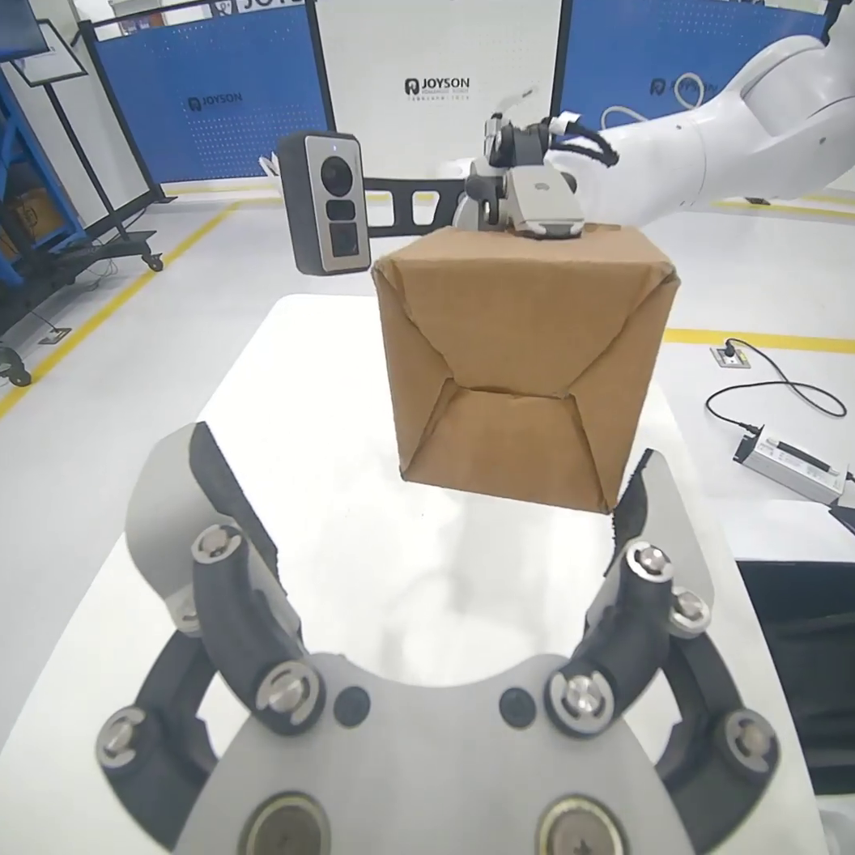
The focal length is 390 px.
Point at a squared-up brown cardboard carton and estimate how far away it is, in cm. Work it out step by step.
Position in the image: (522, 348)
Opposite edges: (383, 333), (650, 375)
Span in pixels = sqrt((650 - 383)^2 + (375 - 333)^2) = 270 px
Real span: about 7.8 cm
Depth = focal length * real span / span in pixels = 390 * 7.8 / 270 = 11.3 cm
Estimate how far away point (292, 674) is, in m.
0.060
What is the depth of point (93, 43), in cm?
214.9
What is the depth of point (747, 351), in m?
1.453
